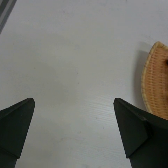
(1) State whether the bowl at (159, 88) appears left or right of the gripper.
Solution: Right.
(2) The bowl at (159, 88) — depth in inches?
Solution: 13.0 inches.
